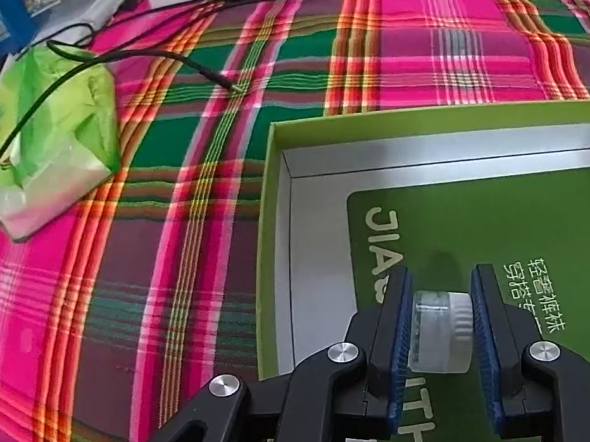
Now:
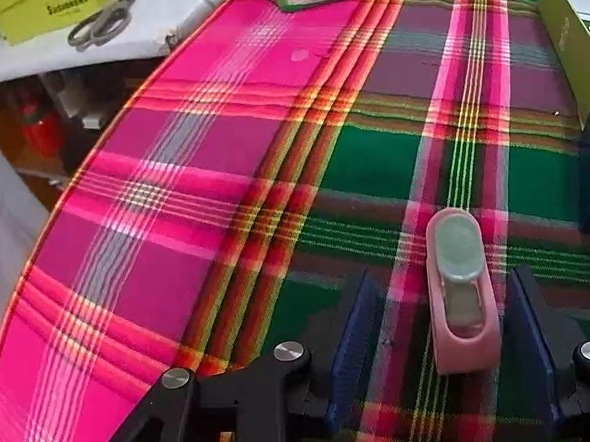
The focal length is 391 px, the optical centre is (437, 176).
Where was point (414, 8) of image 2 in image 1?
[122, 227]
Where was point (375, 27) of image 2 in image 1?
[82, 279]
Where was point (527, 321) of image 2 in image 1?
on the gripper
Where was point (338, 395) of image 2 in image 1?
on the gripper
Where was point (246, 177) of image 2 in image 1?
out of view
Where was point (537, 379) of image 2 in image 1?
on the gripper
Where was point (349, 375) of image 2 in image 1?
on the gripper
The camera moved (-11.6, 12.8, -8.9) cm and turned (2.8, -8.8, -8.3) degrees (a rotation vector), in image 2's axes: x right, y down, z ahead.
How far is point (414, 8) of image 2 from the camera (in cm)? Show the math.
Match in image 1: (122, 227)
Lens distortion: too large to triangulate
Estimated depth ≈ 25.4 cm
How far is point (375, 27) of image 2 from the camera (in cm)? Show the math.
Match in image 1: (82, 279)
Lens distortion: too large to triangulate
Estimated depth ≈ 23.4 cm
